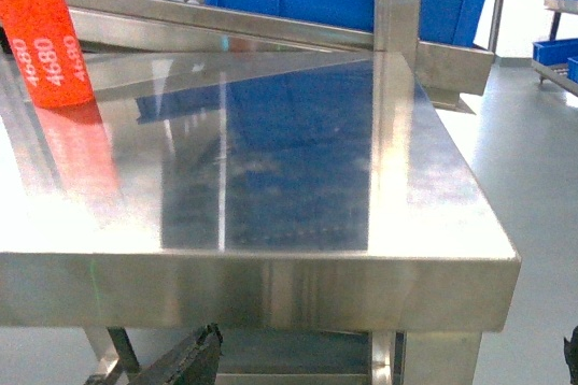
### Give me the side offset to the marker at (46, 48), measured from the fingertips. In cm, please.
25.7cm to the left.

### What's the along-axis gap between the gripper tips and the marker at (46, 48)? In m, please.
About 0.294m.

